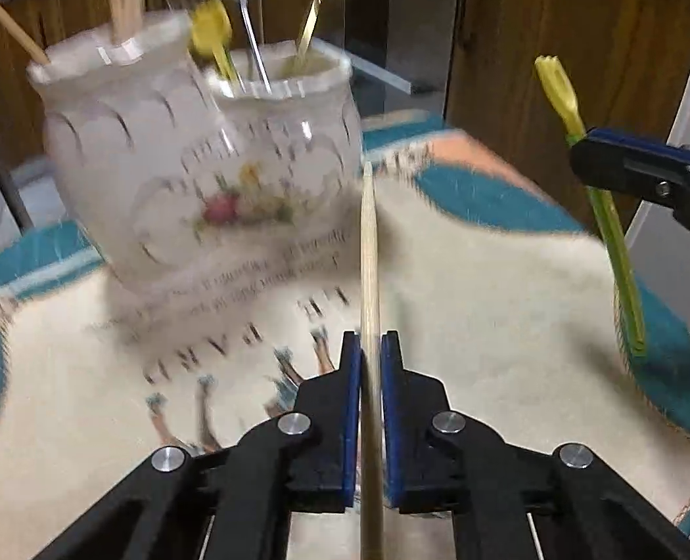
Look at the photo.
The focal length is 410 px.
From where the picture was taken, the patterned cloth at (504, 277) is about 0.22 meters away.
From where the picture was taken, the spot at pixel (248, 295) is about 0.21 meters away.
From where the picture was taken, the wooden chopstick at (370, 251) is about 0.16 meters away.
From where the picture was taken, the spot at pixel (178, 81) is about 0.15 meters away.
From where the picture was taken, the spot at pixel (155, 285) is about 0.21 meters away.
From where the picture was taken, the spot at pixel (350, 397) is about 0.09 meters away.
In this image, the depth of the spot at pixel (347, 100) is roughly 0.20 meters.
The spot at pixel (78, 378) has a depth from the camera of 0.17 meters.
